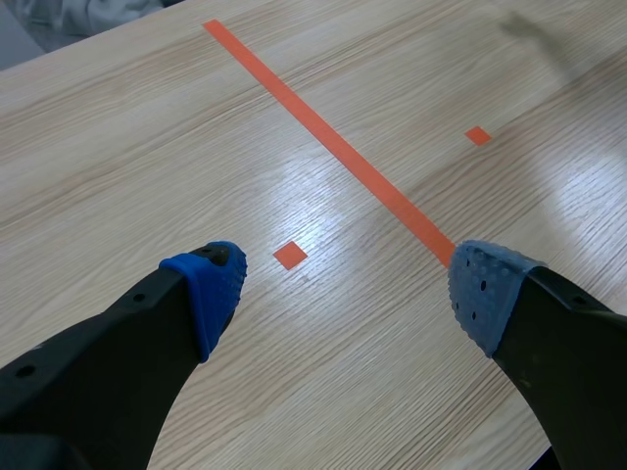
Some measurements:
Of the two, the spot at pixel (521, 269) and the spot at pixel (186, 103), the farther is the spot at pixel (186, 103).
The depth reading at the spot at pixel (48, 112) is 38.2 cm.
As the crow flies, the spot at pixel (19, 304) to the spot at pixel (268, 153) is 23.1 cm.
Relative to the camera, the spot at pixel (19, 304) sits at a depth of 28.8 cm.
